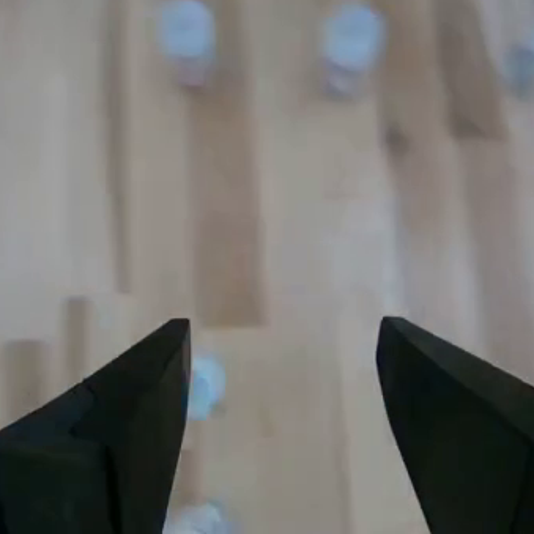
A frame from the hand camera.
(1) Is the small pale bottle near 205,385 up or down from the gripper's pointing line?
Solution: down
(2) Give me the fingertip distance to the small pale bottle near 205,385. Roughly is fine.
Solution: 9 in
